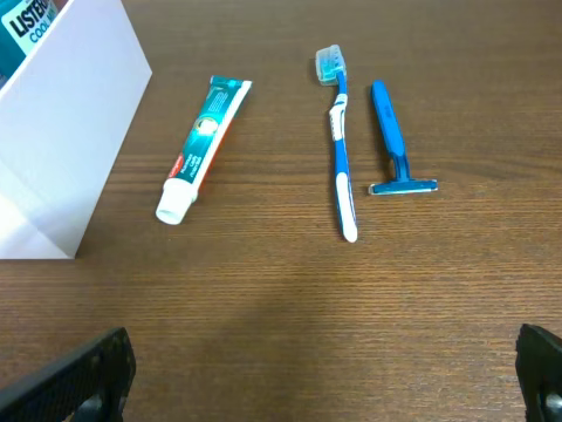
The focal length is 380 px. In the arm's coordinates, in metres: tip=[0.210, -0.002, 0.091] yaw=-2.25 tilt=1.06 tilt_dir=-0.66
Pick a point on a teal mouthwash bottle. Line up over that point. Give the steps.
Teal mouthwash bottle: pixel (7, 24)
Going straight down, the gripper lands at: (322, 415)
Offset right in the image ≈ -0.175 m
Offset up in the image ≈ 0.182 m
Image right, in the arm's axes = (cos(yaw), sin(yaw)) = (cos(-2.25), sin(-2.25)) = (-0.628, -0.778)
Image up, in the arm's axes = (-sin(yaw), cos(yaw)) = (0.778, -0.628)
Move = offset right × image right + offset up × image up = -0.175 × (-0.628, -0.778) + 0.182 × (0.778, -0.628) = (0.251, 0.022) m
Goal = tip + move = (0.210, -0.002) + (0.251, 0.022) = (0.461, 0.020) m
Distance to move = √(0.251² + 0.022²) = 0.252 m
Lined up before the move (within 0.02 m)? 0.252 ≥ 0.02, so no
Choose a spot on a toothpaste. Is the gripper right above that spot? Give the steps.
Toothpaste: pixel (228, 89)
Going straight down, the gripper lands at: (322, 415)
Offset right in the image ≈ -0.075 m
Offset up in the image ≈ 0.234 m
Image right, in the arm's axes = (cos(yaw), sin(yaw)) = (cos(-2.25), sin(-2.25)) = (-0.628, -0.778)
Image up, in the arm's axes = (-sin(yaw), cos(yaw)) = (0.778, -0.628)
Move = offset right × image right + offset up × image up = -0.075 × (-0.628, -0.778) + 0.234 × (0.778, -0.628) = (0.229, -0.089) m
Goal = tip + move = (0.210, -0.002) + (0.229, -0.089) = (0.439, -0.091) m
Distance to move = √(0.229² + (-0.089)²) = 0.246 m
Lined up (within 0.02 m)? 0.246 ≥ 0.02, so no
